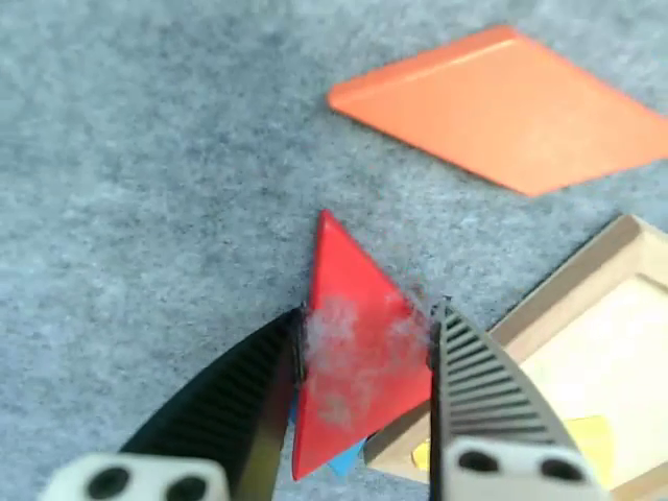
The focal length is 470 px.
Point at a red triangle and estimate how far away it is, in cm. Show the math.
Pixel: (367, 371)
Endpoints: (306, 344), (426, 358)
Span in pixels = sqrt((426 - 306)^2 + (358 - 344)^2) = 121 px
Real span: about 3.0 cm
Depth = focal length * real span / span in pixels = 470 * 3.0 / 121 = 11.7 cm
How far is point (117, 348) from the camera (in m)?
0.144
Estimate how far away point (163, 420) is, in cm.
8.8
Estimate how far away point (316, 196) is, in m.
0.111
